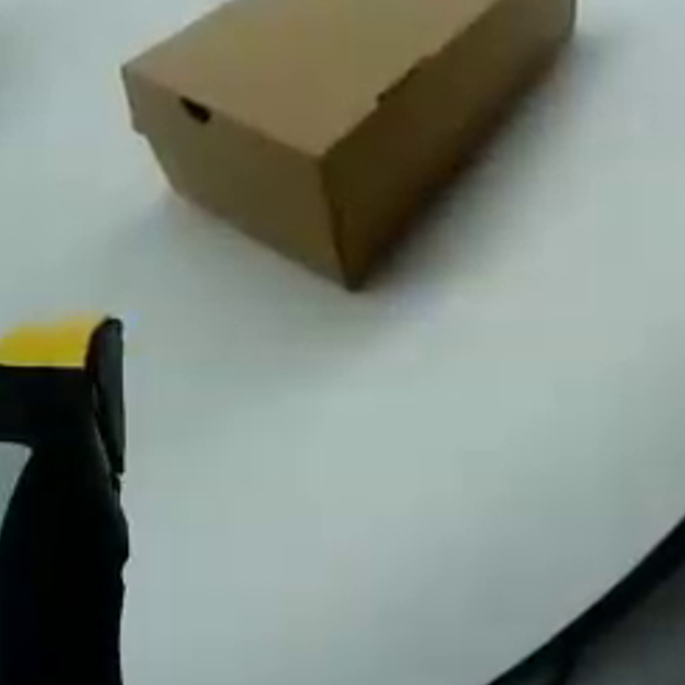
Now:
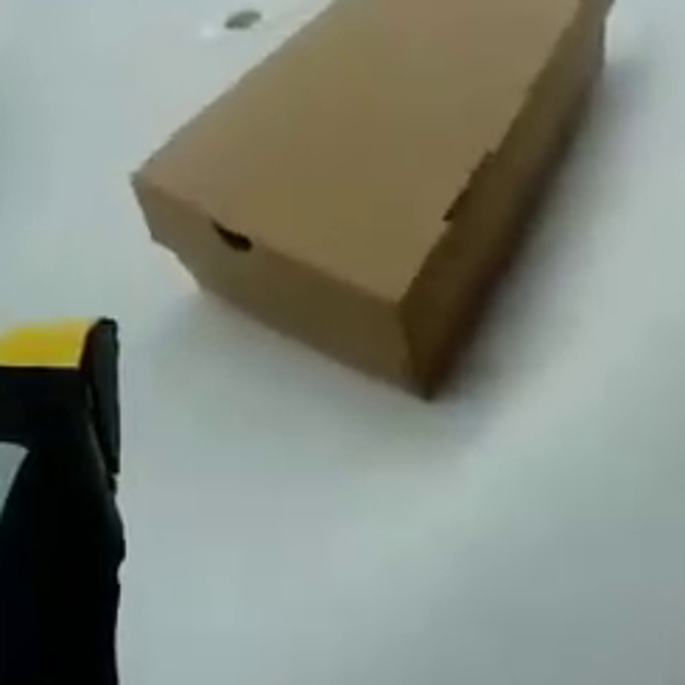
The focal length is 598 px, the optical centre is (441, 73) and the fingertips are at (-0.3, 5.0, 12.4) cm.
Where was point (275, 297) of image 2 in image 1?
[230, 185]
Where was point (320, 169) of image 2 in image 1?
[281, 63]
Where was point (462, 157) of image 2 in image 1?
[402, 57]
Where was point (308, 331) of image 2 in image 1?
[256, 219]
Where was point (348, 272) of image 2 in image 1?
[283, 135]
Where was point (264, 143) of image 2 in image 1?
[239, 46]
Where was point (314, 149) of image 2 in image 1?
[280, 50]
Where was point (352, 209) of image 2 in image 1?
[301, 91]
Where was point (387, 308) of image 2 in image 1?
[311, 165]
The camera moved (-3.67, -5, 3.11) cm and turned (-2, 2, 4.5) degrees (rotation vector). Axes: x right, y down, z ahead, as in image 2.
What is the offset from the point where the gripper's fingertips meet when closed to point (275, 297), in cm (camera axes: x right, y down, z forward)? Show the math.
Match in image 1: (230, 185)
Lens distortion: too large to triangulate
Depth ≈ 25.0 cm
Right of the camera ≈ -7.5 cm
Down from the camera ≈ 10.2 cm
From the fingertips = (right, down, depth) − fingertips = (-7.5, 10.2, 25.0) − (-0.3, 5.0, 12.4) = (-7.2, 5.2, 12.6) cm
Would closing now pinch that exact spot? no
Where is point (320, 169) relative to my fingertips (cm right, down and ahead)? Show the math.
Match in image 1: (281, 63)
Lens distortion: small
Corrected for the turn = (281, 63) rotated by (2, -2, -4.5) degrees = (257, 55)
Shift in y = 55 − 169 = -114 px
Pixels from centre = 55 − 73 = -18 px
Depth = (focal length × move down − pixels from centre × move ahead) ÷ shift = (598 × (-5) − (-18) × 3.11) ÷ (-114) = (-2990 − (-55.98)) ÷ (-114) = -2934.02 ÷ (-114) = 25.7 cm
Right of the camera ≈ -5.4 cm
Down from the camera ≈ 4.2 cm
From the fingertips = (right, down, depth) − fingertips = (-5.4, 4.2, 25.7) − (-0.3, 5.0, 12.4) = (-5.1, -0.8, 13.3) cm
Would closing now pinch that exact spot? no
